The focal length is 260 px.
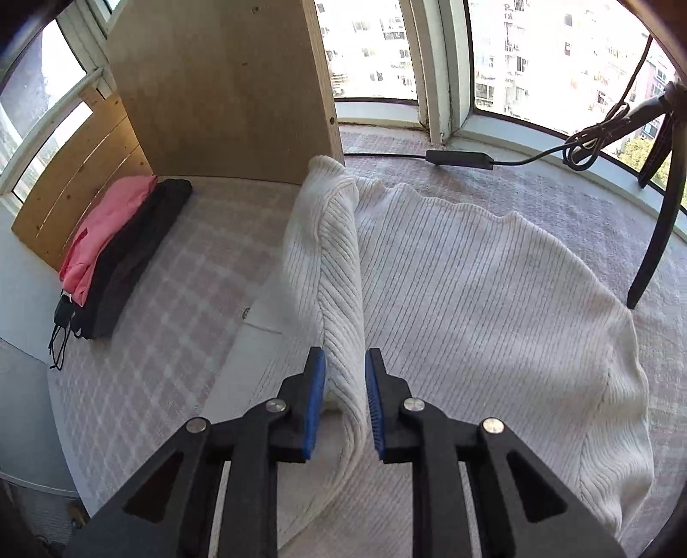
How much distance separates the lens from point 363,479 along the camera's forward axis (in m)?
0.131

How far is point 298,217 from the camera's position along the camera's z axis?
20.8 cm

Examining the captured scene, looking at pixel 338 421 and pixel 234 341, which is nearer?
pixel 338 421

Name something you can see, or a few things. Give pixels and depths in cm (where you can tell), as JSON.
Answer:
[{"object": "black tripod leg", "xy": [670, 207]}, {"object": "wooden panel", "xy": [223, 86], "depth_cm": 20.5}]

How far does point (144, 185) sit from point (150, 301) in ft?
0.580

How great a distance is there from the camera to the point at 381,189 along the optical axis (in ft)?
0.792

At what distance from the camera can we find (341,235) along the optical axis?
190mm

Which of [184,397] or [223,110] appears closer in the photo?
[184,397]

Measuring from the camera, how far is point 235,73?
18.5cm

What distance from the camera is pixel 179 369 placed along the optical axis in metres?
0.205

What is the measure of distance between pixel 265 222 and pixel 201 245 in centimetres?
8.9

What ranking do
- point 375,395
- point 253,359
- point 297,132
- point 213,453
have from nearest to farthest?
point 213,453, point 375,395, point 253,359, point 297,132

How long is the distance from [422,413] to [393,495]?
0.338 feet

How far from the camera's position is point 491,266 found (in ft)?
0.580

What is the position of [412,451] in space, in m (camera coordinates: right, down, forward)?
(0.019, 0.046, 0.062)

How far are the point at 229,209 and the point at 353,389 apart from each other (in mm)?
266

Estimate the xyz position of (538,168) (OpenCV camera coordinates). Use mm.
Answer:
(210, -126, 207)

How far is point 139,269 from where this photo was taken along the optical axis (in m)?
0.286
